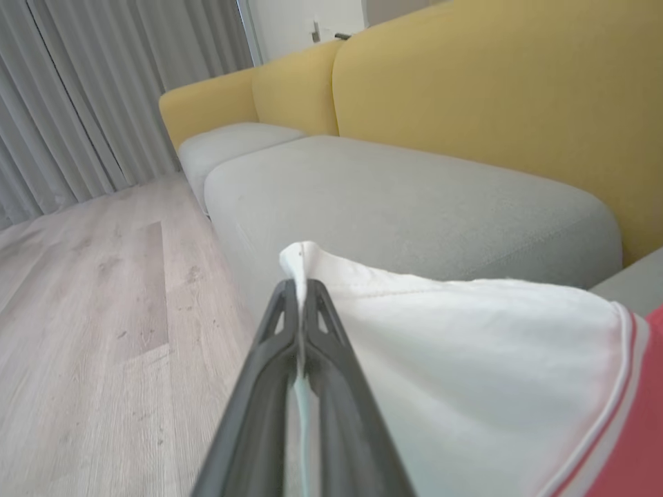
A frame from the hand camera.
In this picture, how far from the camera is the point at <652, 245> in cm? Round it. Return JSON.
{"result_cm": 59}
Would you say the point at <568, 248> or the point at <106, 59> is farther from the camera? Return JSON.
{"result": "point at <106, 59>"}
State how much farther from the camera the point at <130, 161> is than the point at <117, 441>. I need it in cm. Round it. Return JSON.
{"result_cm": 221}
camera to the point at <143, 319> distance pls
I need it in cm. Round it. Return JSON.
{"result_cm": 105}
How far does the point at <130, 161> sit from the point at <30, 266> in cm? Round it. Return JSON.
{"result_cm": 149}
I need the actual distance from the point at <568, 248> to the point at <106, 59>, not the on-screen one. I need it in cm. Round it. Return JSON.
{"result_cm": 333}
